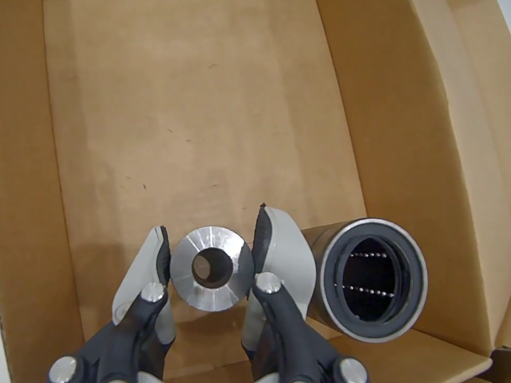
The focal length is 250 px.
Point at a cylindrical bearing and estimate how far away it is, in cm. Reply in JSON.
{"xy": [371, 289], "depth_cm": 11.5}
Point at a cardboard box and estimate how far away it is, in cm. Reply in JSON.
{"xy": [180, 97], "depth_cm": 16.6}
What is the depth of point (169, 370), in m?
0.15
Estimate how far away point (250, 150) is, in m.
0.17
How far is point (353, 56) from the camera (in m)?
0.17
